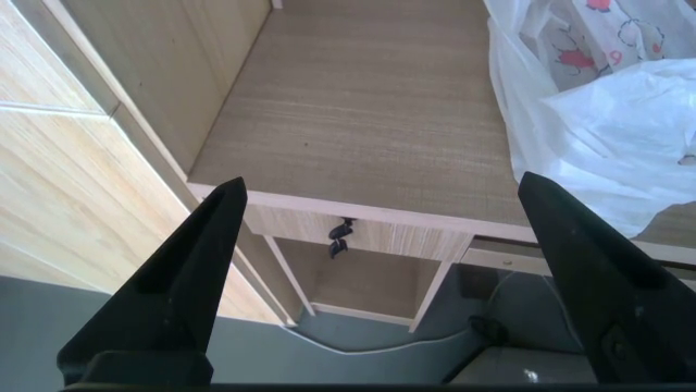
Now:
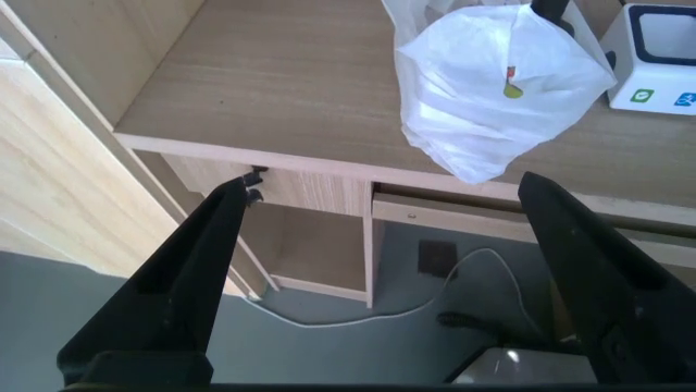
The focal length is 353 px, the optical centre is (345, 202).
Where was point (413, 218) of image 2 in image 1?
[509, 264]
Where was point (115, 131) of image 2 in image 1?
[189, 180]
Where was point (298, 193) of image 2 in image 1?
[383, 240]
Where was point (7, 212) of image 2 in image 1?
[38, 249]
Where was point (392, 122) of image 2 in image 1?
[503, 169]
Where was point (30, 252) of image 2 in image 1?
[52, 279]
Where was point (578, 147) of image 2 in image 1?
out of view
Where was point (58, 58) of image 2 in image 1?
[142, 109]
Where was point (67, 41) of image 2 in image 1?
[151, 88]
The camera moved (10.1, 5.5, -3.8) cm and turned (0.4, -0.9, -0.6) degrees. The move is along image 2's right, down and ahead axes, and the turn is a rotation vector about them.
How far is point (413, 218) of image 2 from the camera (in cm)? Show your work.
In image 1: (509, 264)
Lens distortion: small
Without the rotation = (509, 264) rotated by (-0.4, 0.9, 0.6) degrees = (515, 269)
Parallax in x = 515 − 413 = 102 px
Pixels from centre = 515 − 345 = 170 px
Depth = (focal length × move right − pixels from centre × move ahead) / parallax = (353 × 10.1 − 170 × (-3.8)) / 102 = (3565.3 − (-646)) / 102 = 4211.3 / 102 = 41.3 cm
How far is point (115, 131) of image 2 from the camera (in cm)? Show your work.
In image 1: (189, 180)
Lens distortion: small
Without the rotation = (189, 180) rotated by (-0.4, 0.9, 0.6) degrees = (196, 181)
Parallax in x = 196 − 115 = 81 px
Pixels from centre = 196 − 345 = -149 px
Depth = (focal length × move right − pixels from centre × move ahead) / parallax = (353 × 10.1 − (-149) × (-3.8)) / 81 = (3565.3 − 566.2) / 81 = 2999.1 / 81 = 37.0 cm
